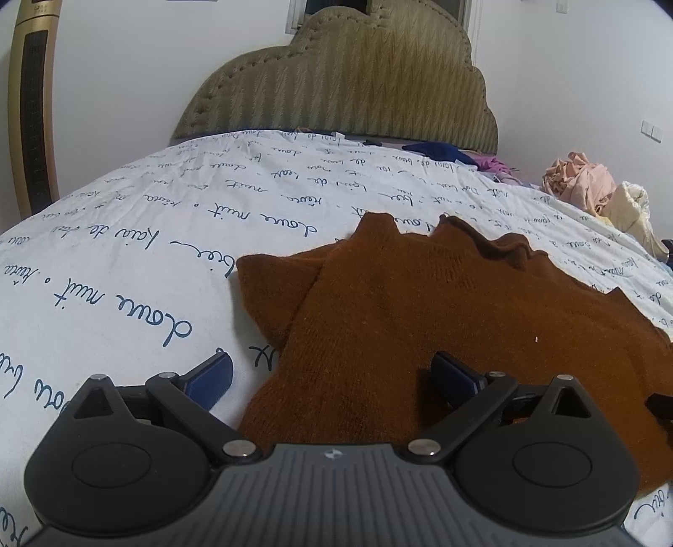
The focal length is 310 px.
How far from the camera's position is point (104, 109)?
0.661 metres

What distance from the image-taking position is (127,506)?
0.121 feet

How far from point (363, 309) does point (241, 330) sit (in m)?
0.065

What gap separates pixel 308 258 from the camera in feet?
0.698

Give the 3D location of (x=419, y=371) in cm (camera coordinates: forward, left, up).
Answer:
(14.2, -4.1, -4.3)

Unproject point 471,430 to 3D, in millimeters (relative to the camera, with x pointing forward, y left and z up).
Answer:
(64, -33, -35)

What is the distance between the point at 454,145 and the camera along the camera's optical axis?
1674 millimetres

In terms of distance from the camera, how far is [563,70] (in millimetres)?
1410

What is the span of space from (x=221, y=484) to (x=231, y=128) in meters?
1.078

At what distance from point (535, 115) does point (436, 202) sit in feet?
6.996

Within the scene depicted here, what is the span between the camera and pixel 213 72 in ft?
2.663

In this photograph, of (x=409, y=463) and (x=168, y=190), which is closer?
(x=409, y=463)

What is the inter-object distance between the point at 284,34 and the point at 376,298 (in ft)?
3.756

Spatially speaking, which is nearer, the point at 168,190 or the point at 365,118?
the point at 168,190

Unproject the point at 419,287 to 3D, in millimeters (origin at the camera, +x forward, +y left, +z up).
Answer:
(210, -59, -5)

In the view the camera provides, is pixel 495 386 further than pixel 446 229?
No

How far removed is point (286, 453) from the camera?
0.058 m

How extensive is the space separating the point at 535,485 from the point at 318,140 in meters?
0.607

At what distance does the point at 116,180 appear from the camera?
1.146 feet

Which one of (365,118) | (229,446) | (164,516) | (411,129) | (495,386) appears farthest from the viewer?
(411,129)

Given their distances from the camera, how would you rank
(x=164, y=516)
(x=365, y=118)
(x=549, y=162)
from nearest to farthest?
(x=164, y=516) < (x=365, y=118) < (x=549, y=162)

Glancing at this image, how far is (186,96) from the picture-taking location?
2.655 ft

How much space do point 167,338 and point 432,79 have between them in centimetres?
166.1
